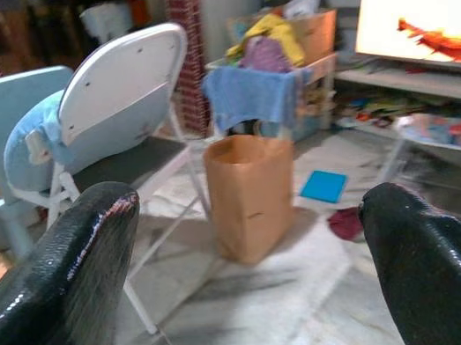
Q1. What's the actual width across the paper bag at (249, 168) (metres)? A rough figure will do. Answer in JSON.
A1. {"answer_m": 0.27}

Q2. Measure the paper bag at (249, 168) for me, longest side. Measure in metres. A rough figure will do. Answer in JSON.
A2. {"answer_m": 0.42}

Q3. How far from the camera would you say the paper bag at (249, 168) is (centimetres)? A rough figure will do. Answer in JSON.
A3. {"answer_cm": 100}

